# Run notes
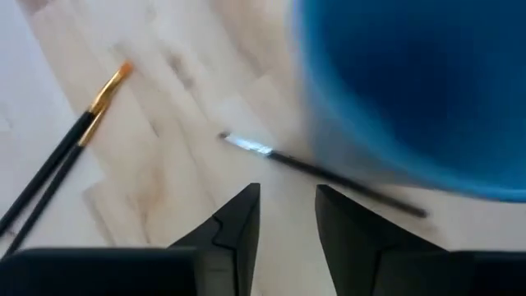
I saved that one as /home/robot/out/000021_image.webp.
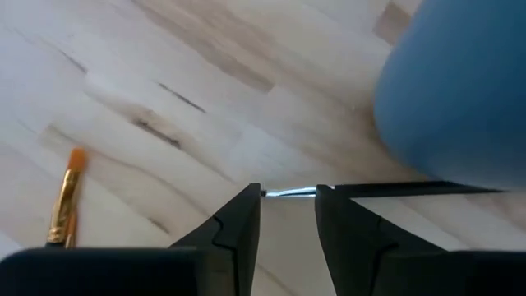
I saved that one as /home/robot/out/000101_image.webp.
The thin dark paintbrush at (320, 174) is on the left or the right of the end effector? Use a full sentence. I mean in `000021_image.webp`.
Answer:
Relative to the gripper, the thin dark paintbrush at (320, 174) is on the right.
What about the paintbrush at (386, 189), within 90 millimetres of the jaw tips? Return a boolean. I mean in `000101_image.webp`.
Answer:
True
